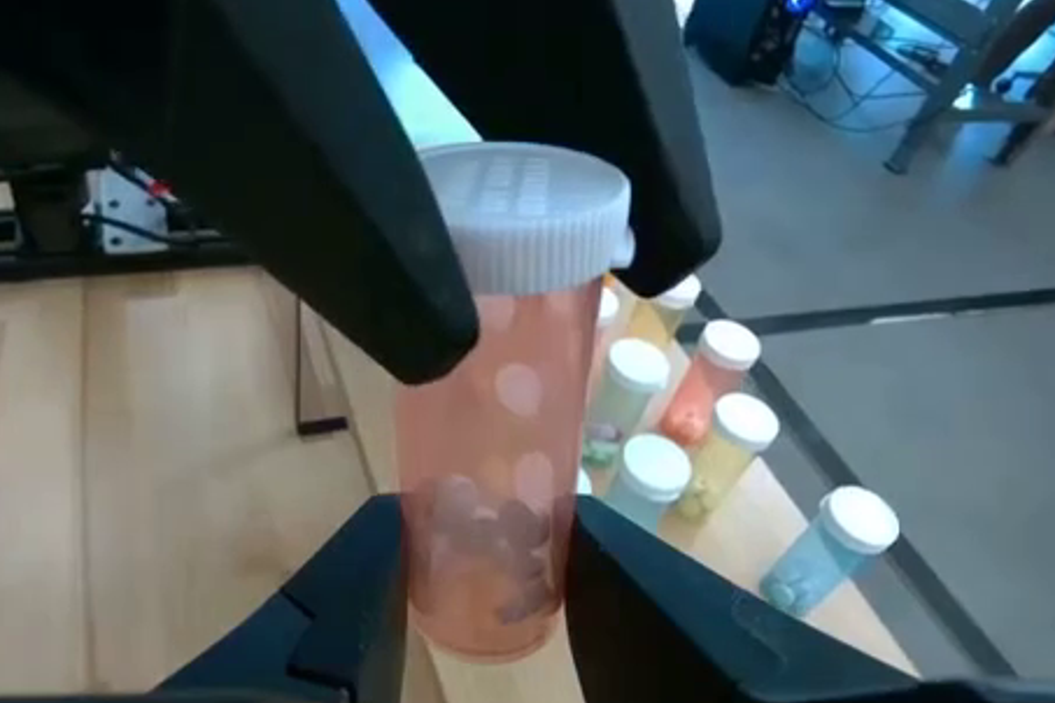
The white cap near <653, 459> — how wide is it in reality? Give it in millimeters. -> 26 mm
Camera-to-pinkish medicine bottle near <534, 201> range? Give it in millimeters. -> 72 mm
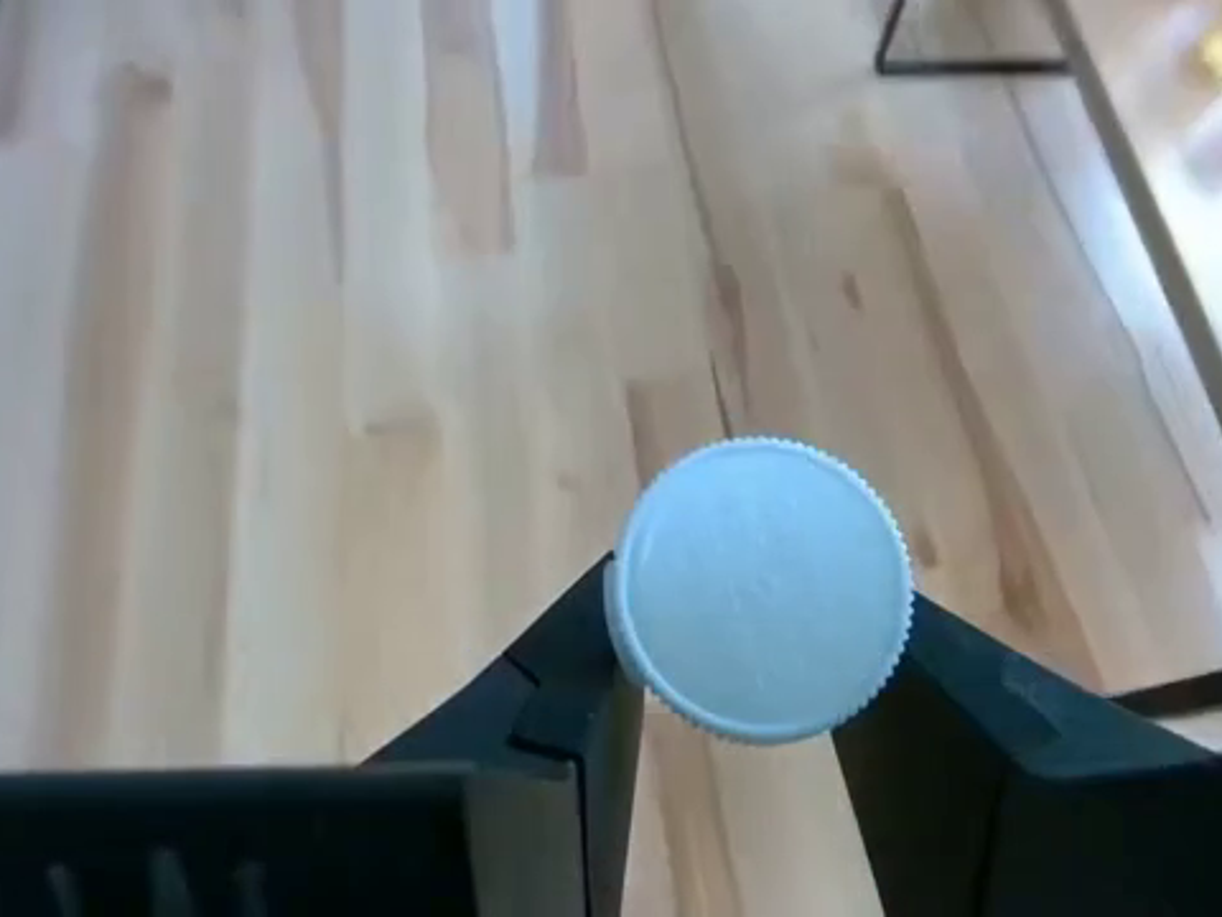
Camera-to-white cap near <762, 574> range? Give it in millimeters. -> 71 mm
